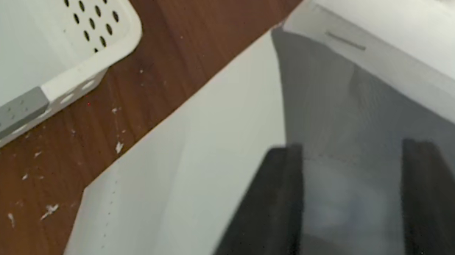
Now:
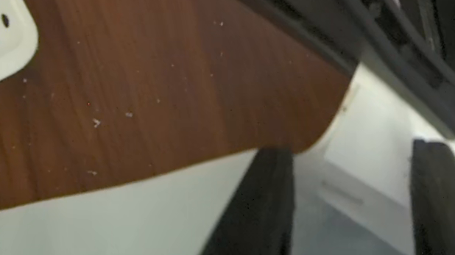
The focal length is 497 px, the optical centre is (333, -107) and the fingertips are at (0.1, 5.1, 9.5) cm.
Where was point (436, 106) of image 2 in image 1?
out of view
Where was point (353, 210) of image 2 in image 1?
[359, 57]
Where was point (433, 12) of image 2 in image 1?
out of view
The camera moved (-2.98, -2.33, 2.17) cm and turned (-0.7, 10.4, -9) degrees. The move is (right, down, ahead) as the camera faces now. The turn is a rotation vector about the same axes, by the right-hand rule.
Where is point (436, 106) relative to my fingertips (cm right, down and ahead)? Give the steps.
In image 1: out of view, so can't triangulate
Estimated depth ≈ 11.7 cm
Right of the camera ≈ 2.4 cm
Down from the camera ≈ 4.7 cm
Offset = (right, down, depth) - fingertips = (2.4, 4.7, 11.7) - (0.1, 5.1, 9.5) = (2.3, -0.4, 2.2) cm
Would closing now pinch that exact spot? no
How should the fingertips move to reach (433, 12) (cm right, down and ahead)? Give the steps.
In image 1: out of view, so can't triangulate
Estimated depth ≈ 13.1 cm
Right of the camera ≈ 2.6 cm
Down from the camera ≈ 2.9 cm
Offset = (right, down, depth) - fingertips = (2.6, 2.9, 13.1) - (0.1, 5.1, 9.5) = (2.5, -2.2, 3.6) cm
Would closing now pinch that exact spot? no
